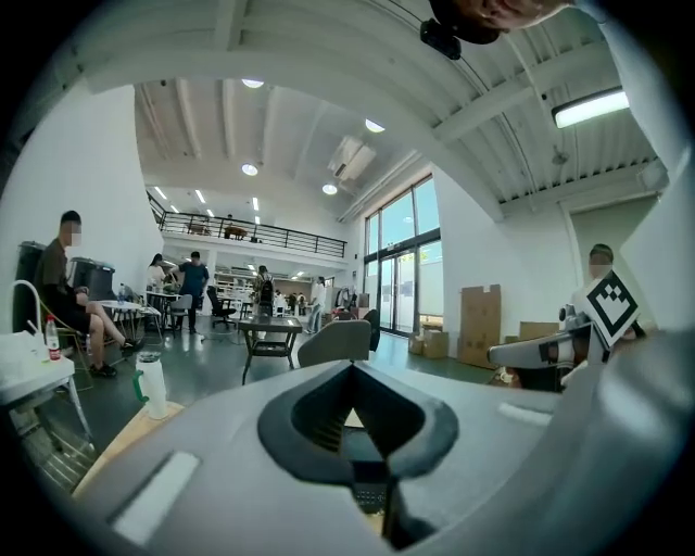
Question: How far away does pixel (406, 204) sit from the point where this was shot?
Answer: 4.44 meters

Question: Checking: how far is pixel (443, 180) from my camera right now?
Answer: 2.99 meters

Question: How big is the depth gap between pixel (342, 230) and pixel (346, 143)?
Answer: 3.15 meters

